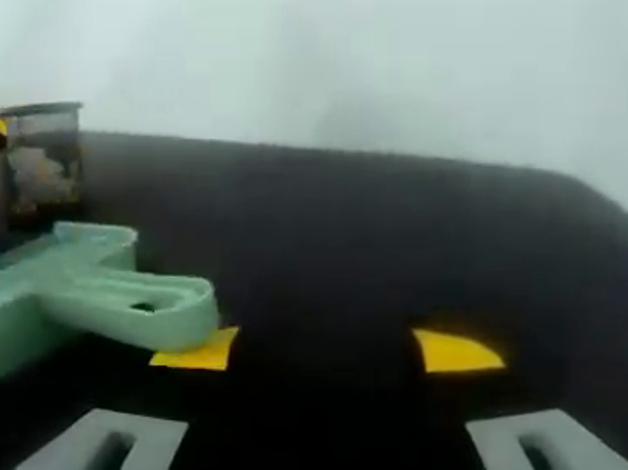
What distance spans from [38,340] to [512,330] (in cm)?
20.4

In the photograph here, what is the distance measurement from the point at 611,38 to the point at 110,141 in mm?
895

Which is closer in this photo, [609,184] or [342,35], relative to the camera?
[609,184]

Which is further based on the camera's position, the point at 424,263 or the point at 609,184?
the point at 609,184

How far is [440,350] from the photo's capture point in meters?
0.094

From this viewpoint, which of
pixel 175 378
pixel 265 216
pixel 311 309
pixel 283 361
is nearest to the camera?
pixel 175 378

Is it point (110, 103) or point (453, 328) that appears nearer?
point (453, 328)

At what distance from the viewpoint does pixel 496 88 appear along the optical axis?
0.504m

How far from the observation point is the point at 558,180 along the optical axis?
454 millimetres

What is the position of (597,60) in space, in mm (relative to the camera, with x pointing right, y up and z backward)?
(455, 251, -395)

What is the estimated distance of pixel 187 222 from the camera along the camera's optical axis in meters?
0.274

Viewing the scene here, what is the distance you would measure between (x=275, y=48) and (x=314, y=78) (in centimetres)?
9.4

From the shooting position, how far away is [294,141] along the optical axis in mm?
655

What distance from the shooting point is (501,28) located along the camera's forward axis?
459 millimetres

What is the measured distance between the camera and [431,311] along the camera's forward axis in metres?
0.178

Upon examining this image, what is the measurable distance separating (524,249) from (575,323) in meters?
0.099

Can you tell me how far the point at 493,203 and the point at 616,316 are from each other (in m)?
0.219

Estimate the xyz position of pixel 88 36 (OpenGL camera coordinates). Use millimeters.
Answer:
(-595, 478, -701)

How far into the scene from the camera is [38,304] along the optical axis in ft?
0.330

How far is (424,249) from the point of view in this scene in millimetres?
247

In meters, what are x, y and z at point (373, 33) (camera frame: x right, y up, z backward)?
(0.099, 0.332, -0.531)

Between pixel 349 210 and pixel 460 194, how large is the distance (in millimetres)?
143

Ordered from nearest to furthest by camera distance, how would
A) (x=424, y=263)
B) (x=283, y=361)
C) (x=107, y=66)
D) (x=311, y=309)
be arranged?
(x=283, y=361) < (x=311, y=309) < (x=424, y=263) < (x=107, y=66)
